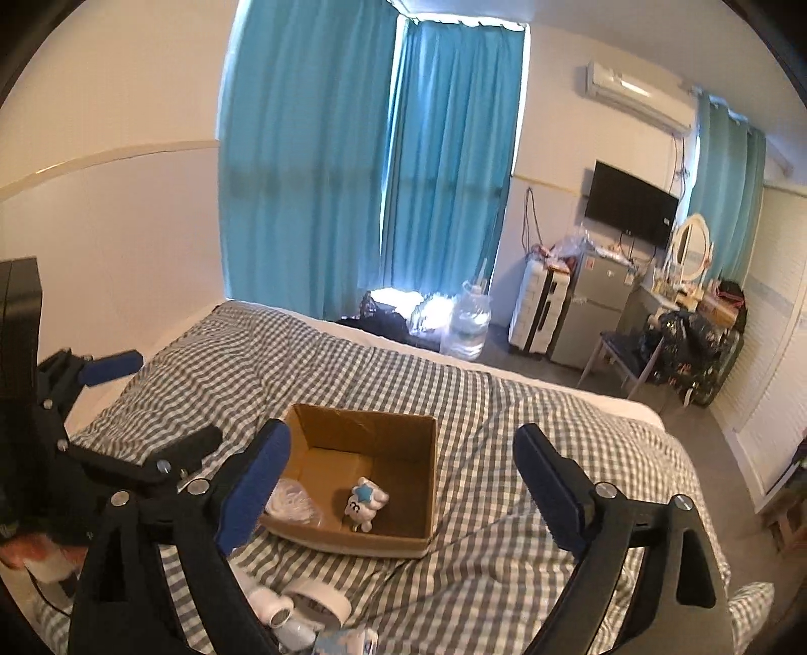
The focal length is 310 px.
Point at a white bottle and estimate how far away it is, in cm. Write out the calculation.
Pixel: (466, 330)
Edge pixels: (451, 313), (488, 325)
Size in the image = √((488 − 451)² + (325 − 313)²) = 39 px
Actual size ≈ 23.7 cm
Distance from the camera = focal length × actual size / size in the image = 310 × 23.7 / 39 = 188.4 cm
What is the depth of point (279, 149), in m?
1.072
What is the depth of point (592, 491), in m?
0.067
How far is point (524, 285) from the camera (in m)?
1.920
